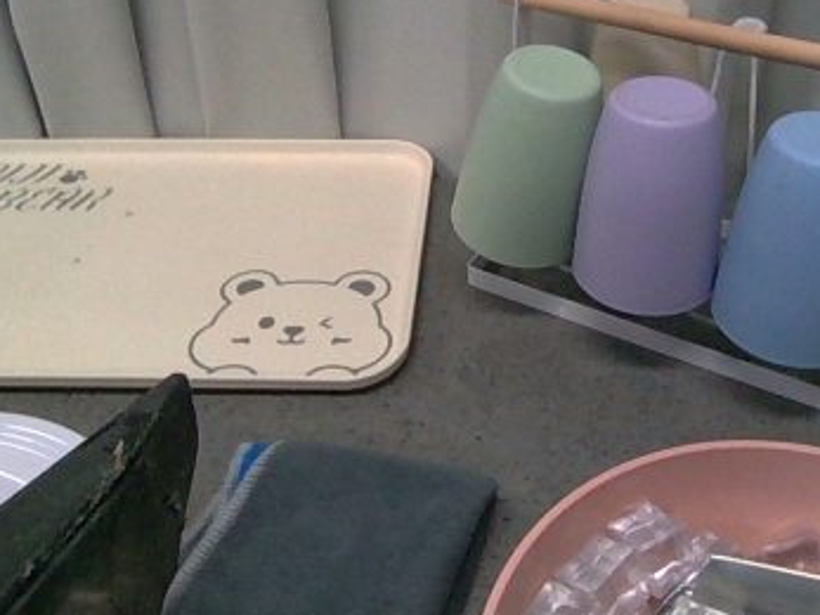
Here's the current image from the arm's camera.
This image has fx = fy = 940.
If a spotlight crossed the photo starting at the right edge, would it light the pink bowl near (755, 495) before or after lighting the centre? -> before
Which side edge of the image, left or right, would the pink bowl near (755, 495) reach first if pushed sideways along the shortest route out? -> right
